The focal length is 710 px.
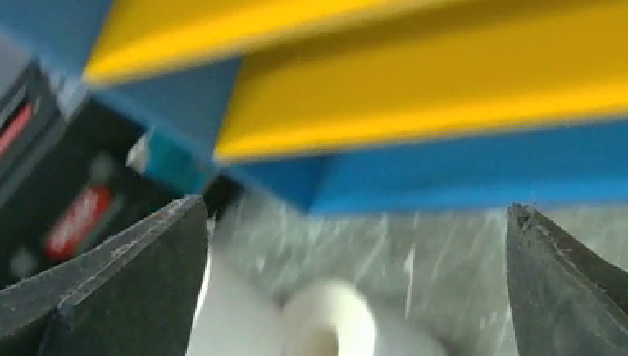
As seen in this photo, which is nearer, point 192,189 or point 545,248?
point 545,248

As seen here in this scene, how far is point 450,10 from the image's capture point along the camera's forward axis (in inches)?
20.02

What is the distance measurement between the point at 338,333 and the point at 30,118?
15.82 inches

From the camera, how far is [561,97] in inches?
16.51

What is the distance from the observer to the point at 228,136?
2.019 feet

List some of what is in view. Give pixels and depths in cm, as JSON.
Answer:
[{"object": "yellow boards", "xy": [589, 48], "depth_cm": 42.0}]

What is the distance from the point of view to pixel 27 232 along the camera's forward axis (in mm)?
696

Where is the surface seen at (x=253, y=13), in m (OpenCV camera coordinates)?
(-0.035, -0.098, 0.422)

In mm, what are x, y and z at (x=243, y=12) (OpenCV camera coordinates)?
(-42, -100, 428)

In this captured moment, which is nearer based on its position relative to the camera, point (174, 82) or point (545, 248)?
point (545, 248)

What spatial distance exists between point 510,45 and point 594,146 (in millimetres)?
134

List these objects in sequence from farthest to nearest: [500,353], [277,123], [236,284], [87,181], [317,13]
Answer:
[87,181]
[277,123]
[500,353]
[236,284]
[317,13]

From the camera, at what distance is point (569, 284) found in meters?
0.10

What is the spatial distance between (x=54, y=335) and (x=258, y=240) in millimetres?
669

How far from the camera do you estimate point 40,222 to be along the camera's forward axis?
2.284 feet

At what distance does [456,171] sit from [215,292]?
0.25 metres

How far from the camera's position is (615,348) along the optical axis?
0.251ft

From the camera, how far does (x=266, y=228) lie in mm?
752
